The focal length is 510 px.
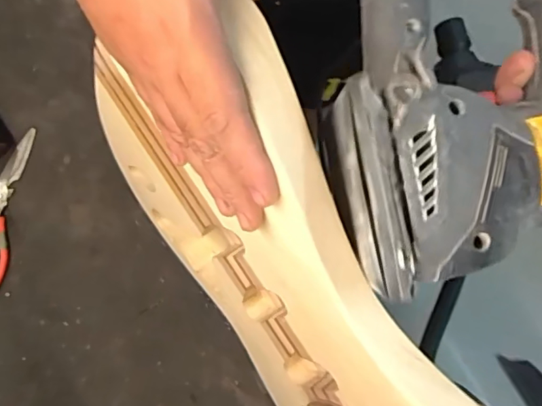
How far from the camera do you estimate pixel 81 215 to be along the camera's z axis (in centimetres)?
53.9

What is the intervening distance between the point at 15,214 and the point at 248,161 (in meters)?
0.39

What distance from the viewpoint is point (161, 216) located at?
50.2 centimetres

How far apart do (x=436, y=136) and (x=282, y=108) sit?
0.244ft

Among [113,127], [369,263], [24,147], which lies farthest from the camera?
[24,147]

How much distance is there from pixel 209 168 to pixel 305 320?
122 millimetres

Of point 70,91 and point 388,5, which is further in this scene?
point 70,91

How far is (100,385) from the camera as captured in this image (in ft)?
1.64

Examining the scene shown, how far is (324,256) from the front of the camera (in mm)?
274

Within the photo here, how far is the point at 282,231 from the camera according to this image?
0.29m

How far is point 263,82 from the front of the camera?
25.3 cm

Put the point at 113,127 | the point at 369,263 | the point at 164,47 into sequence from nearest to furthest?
1. the point at 164,47
2. the point at 369,263
3. the point at 113,127

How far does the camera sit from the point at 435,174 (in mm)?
251

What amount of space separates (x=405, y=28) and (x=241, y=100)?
4.11 inches

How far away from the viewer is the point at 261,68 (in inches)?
9.99

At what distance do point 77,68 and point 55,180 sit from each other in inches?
5.22

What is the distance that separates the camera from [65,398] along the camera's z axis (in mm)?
492

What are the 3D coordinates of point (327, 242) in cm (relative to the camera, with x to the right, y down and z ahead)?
(3.0, 2.1, 27.4)

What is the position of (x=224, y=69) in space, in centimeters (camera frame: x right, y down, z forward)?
(-2.2, -6.2, 23.6)

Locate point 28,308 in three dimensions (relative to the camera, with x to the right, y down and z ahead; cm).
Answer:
(-25.7, 11.2, 51.3)

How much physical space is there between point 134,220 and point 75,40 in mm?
228
